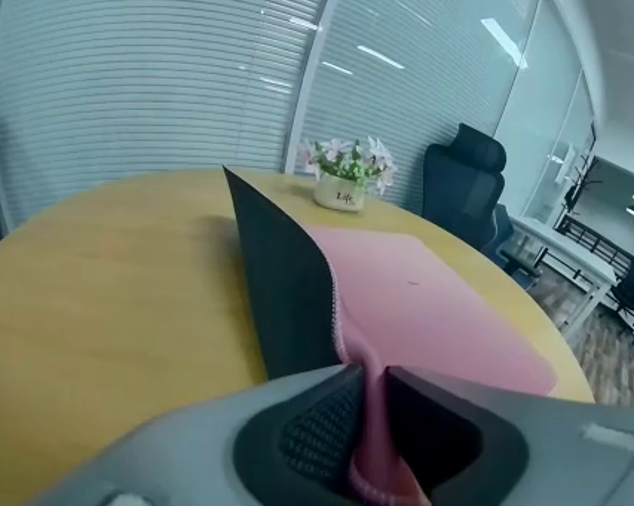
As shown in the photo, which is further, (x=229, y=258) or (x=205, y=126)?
(x=205, y=126)

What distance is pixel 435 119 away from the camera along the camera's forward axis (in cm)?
82.4

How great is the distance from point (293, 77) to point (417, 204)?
0.822 m

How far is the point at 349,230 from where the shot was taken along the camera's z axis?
429 mm

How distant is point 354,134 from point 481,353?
0.819 metres

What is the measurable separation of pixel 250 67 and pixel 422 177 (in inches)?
33.76

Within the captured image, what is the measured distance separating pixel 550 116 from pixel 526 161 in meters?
0.461

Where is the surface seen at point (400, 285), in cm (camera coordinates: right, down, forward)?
(11.4, 4.6, 29.2)

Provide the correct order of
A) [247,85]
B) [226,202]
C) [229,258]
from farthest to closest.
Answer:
[247,85] → [226,202] → [229,258]

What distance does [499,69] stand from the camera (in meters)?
0.715

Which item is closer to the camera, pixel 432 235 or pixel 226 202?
pixel 226 202

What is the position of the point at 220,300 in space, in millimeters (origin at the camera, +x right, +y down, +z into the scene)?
(-100, 48, 228)

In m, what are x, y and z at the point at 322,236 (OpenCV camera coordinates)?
(0.009, -0.028, 0.378)

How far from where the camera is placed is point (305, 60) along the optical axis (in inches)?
23.11

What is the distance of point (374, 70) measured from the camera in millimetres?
653

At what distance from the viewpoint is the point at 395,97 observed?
0.731m

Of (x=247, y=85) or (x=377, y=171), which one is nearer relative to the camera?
(x=377, y=171)

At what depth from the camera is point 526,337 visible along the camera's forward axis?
224 mm

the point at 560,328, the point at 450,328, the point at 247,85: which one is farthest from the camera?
the point at 560,328

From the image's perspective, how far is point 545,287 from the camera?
1.995 meters

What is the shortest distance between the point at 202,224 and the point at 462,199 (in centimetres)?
109.4

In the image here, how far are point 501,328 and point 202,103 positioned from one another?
88.3 centimetres

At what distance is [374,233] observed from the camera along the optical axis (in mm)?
443
